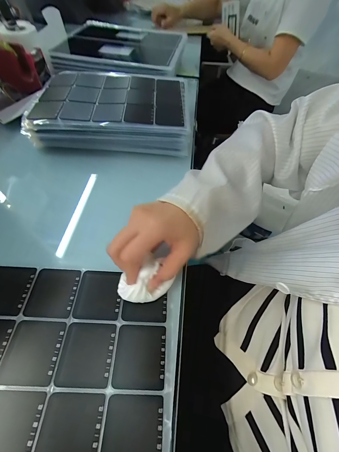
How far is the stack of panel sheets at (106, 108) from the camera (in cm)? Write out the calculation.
Endpoints: (23, 115), (190, 128)
Actual span ~ 32.9 cm
Span in the image = sqrt((190 - 23)**2 + (128 - 115)**2) = 168 px
Focal length ~ 220 px
Depth = focal length * actual span / span in the image = 220 * 32.9 / 168 = 43.1 cm
